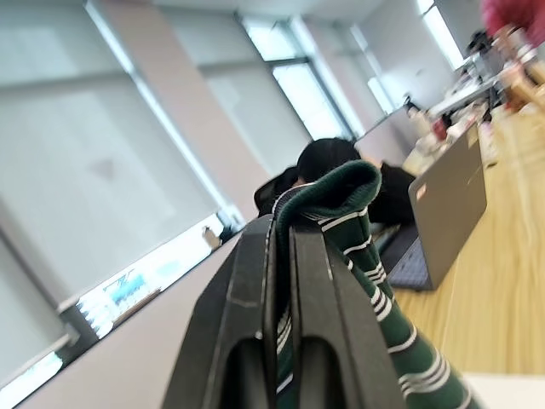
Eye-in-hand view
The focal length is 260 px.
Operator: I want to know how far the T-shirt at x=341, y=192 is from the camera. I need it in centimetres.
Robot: 8.6
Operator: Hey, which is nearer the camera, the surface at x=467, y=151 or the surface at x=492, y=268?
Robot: surface at x=492, y=268
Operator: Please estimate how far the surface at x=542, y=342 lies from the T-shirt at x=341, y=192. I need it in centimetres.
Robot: 43.0
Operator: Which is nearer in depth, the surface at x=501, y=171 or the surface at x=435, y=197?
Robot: surface at x=435, y=197
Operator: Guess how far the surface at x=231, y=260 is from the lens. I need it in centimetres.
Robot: 6.9
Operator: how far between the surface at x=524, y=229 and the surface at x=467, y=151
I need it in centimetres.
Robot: 19.8
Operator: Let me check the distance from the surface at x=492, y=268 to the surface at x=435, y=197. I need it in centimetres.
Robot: 16.3
